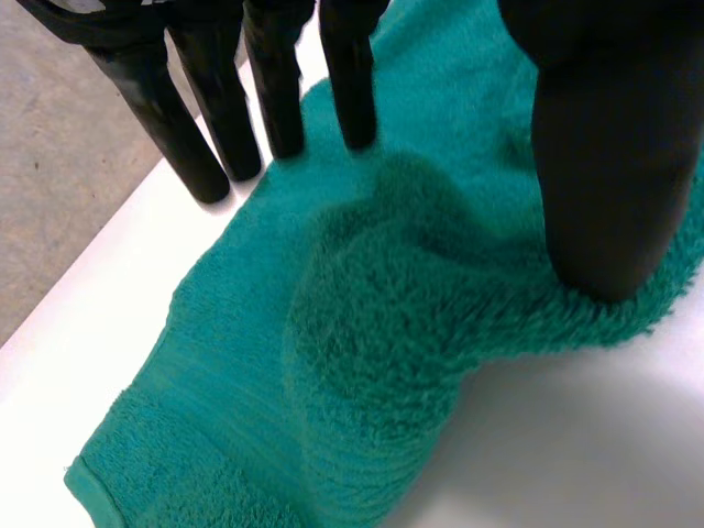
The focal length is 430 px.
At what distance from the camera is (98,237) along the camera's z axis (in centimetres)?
55.0

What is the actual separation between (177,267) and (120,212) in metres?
0.228

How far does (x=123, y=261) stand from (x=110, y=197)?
151 millimetres

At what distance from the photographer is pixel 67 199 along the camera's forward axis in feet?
1.756

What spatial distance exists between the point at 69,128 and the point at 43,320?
0.232 meters

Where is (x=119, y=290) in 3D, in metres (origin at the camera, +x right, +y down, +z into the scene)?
(-0.231, 0.023, 0.424)

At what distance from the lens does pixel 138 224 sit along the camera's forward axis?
500 millimetres

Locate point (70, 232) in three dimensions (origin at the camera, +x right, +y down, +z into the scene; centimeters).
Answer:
(-36.0, -4.5, 54.7)

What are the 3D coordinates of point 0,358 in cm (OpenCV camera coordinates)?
(-40.5, 10.4, 49.1)

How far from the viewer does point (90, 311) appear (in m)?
0.430

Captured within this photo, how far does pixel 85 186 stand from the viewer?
54.3 centimetres

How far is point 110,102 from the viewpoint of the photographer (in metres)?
0.537

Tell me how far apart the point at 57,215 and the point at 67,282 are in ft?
0.288

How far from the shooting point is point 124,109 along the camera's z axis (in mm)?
547

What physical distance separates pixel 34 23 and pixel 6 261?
10.76 inches

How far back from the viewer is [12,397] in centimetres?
41.2

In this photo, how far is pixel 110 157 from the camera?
55.2 cm

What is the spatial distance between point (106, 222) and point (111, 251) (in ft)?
0.302
